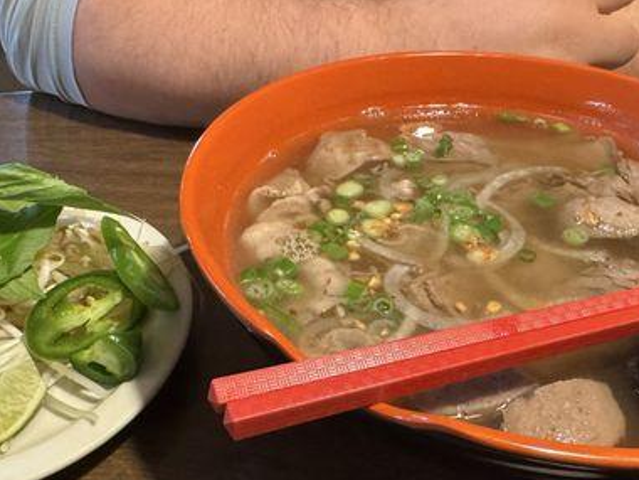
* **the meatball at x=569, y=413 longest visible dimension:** 3.7 centimeters.
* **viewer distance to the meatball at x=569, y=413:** 32.5 centimeters.
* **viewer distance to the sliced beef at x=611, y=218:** 41.6 centimeters.
